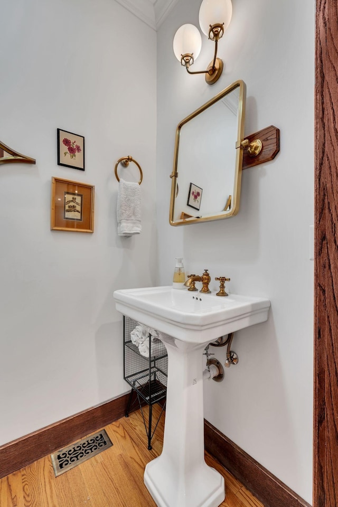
- If you measured the sink basin located at <190, 311> with a tape, what would you get along its longest side? Answer in feet. A rough figure will do. Digits only.
= 2
- The white hand towel located at <129, 208> — real length? Answer in feet. A rough figure will do. Digits only.
= 1
- What's the z-distance of the soap dispenser from the camera? Answer in feet. A rough figure will do. Digits only.
= 5
